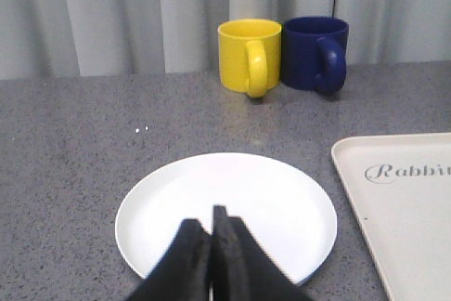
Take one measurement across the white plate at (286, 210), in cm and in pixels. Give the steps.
True size ≈ 18.7 cm
Edges: (118, 211), (336, 221)
Size in the image = √((336 - 118)² + (221 - 211)²) = 218 px
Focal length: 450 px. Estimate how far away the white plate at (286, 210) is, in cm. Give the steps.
Depth = focal length × true size / size in the image = 450 × 18.7 / 218 = 38.6 cm
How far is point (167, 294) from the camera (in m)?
0.080
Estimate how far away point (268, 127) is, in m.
0.551
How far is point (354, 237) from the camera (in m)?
0.384
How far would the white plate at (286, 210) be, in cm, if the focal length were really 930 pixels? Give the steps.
Depth = focal length × true size / size in the image = 930 × 18.7 / 218 = 79.8 cm
